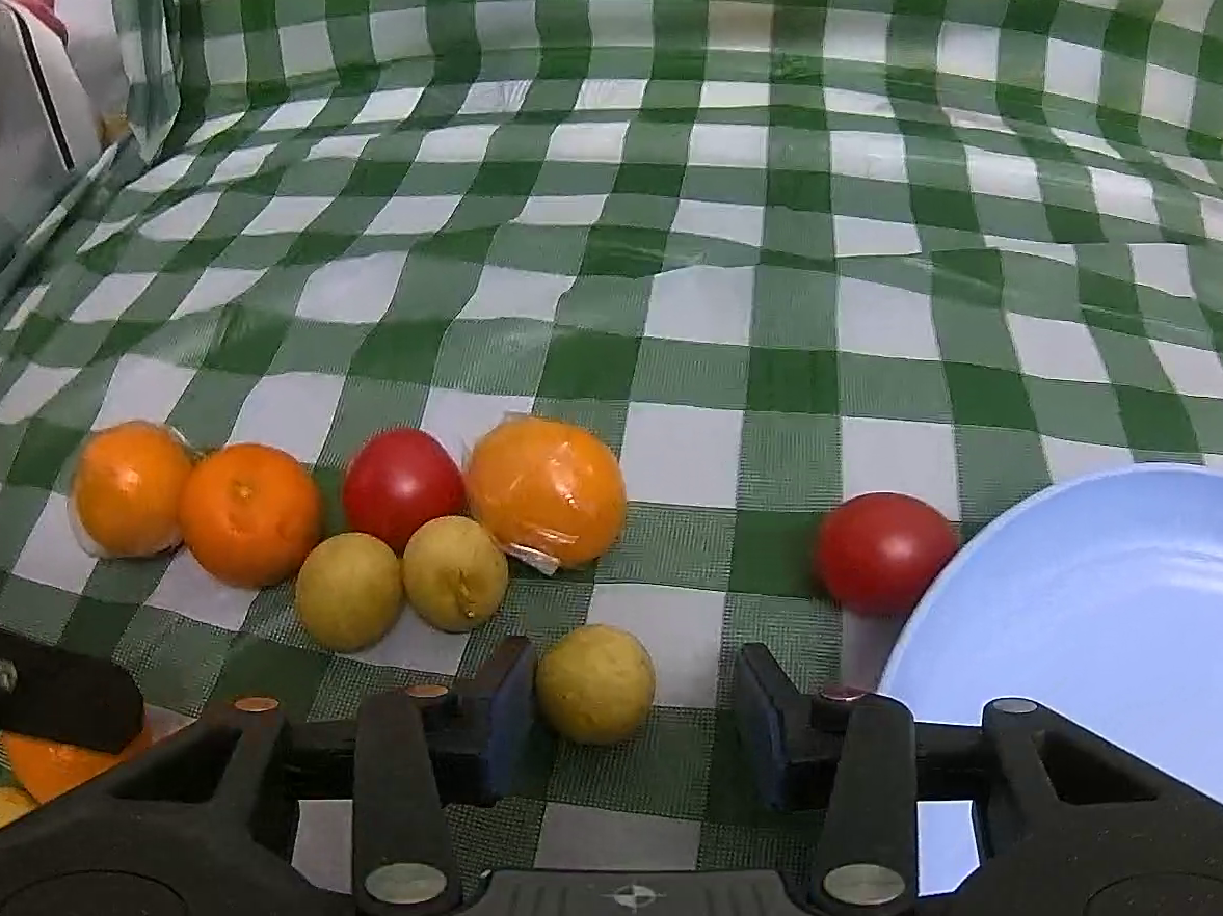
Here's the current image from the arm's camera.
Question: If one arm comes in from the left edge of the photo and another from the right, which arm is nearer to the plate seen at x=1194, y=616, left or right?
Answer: right

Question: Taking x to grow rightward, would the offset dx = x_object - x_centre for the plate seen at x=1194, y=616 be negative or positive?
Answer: positive

